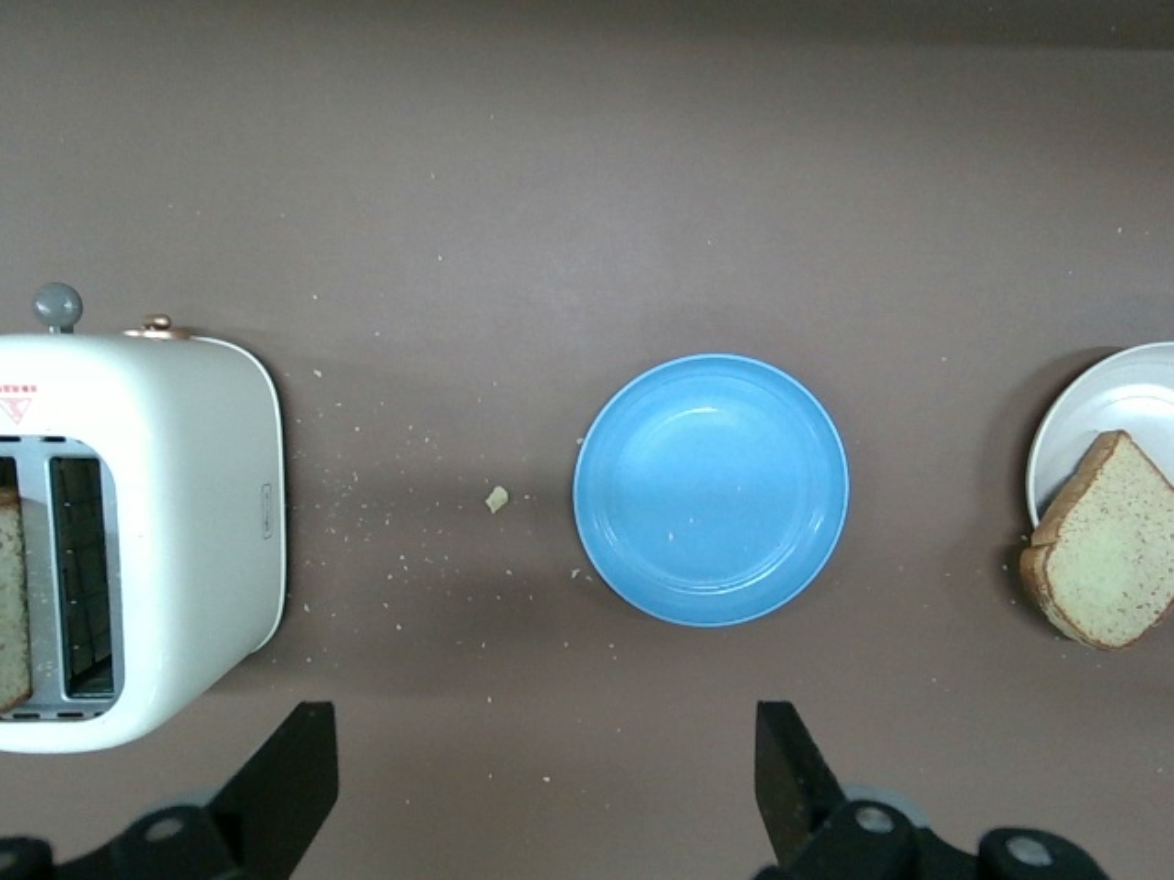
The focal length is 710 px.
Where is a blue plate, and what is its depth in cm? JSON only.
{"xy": [710, 475], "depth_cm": 52.4}
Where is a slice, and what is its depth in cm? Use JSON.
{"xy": [1097, 560], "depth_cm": 49.8}
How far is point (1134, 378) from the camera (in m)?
0.521
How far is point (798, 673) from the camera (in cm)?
55.3
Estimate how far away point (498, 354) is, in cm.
51.6
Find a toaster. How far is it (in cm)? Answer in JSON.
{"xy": [143, 472], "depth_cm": 35.8}
